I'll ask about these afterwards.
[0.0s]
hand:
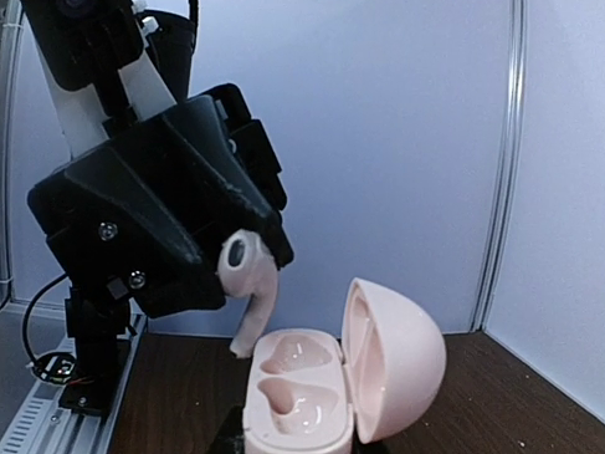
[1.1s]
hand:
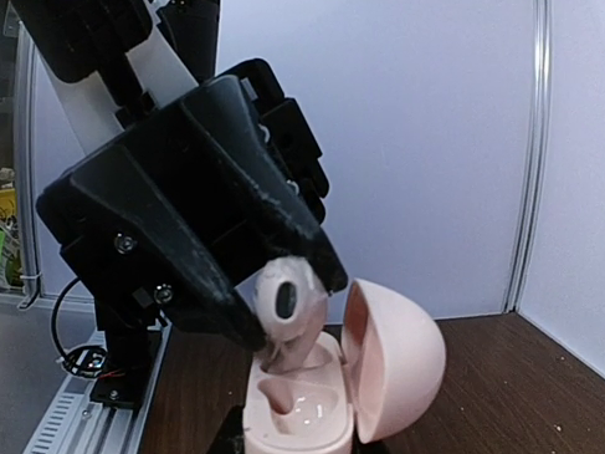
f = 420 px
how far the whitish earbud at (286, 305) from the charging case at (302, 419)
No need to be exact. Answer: 22 millimetres.
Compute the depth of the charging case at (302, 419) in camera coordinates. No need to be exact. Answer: 74 millimetres.
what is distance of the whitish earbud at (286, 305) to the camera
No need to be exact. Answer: 76 millimetres.
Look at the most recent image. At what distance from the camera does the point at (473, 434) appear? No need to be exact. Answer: 461 millimetres.
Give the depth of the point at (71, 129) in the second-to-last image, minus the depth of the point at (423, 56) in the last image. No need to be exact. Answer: -570 millimetres.
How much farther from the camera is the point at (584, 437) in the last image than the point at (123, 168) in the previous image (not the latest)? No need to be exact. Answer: 306 millimetres.
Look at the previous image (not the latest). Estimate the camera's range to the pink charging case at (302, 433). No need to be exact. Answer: 72 millimetres.
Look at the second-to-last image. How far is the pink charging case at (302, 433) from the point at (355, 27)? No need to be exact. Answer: 772 millimetres.
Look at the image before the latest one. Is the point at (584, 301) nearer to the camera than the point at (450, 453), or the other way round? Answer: The point at (450, 453).
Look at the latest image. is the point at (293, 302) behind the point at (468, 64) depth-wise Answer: No.
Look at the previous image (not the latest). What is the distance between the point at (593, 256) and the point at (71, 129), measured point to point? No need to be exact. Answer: 760 millimetres.
